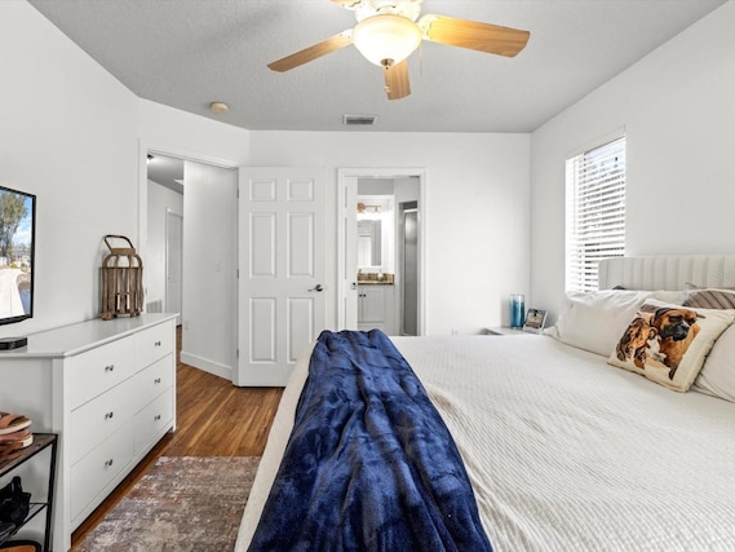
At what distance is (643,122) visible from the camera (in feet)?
8.53

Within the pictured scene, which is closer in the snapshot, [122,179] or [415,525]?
[415,525]

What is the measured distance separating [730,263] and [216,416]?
11.1ft

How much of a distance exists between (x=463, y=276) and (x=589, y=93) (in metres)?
1.89

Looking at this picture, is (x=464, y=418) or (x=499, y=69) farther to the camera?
(x=499, y=69)

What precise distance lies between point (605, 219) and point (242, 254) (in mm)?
3189

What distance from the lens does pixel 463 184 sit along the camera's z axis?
4.02 meters

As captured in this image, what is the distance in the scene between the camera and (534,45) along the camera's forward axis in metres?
2.44

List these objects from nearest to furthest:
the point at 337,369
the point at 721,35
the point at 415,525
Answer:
the point at 415,525, the point at 337,369, the point at 721,35

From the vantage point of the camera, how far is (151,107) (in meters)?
3.08

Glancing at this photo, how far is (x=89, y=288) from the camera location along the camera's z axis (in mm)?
2441

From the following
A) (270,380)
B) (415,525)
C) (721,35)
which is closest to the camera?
(415,525)

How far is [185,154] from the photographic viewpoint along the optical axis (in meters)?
3.31

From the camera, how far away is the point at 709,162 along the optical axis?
216cm

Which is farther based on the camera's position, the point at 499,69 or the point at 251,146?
the point at 251,146

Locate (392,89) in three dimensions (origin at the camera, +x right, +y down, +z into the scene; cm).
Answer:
(13, -99, 201)

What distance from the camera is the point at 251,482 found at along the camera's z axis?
2.01 meters

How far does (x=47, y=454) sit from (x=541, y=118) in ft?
14.1

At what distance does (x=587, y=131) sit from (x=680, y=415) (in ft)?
8.74

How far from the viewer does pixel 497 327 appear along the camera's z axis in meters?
4.04

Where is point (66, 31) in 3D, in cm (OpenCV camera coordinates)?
(-177, -143, 213)

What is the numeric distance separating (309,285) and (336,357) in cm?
227

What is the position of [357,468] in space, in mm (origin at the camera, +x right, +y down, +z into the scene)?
(-22, 387, 761)
